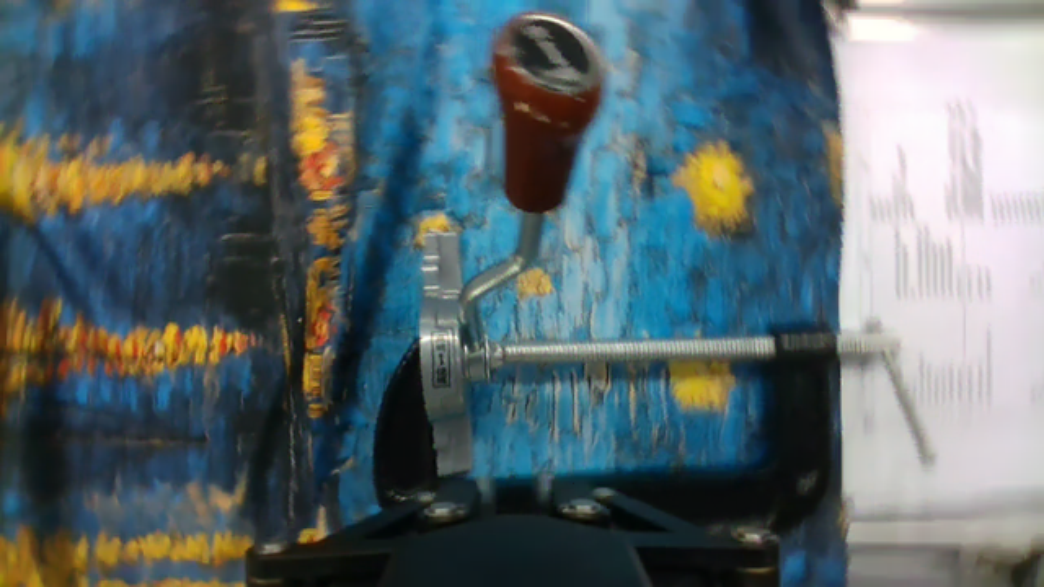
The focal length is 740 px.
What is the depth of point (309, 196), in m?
0.48
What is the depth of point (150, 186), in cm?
46.9
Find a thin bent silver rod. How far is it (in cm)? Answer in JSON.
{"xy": [488, 281], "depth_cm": 37.1}
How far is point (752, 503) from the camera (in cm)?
48.9
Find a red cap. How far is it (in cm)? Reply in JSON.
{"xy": [547, 100], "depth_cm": 26.3}
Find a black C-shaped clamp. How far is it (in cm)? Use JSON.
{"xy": [408, 441], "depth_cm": 46.9}
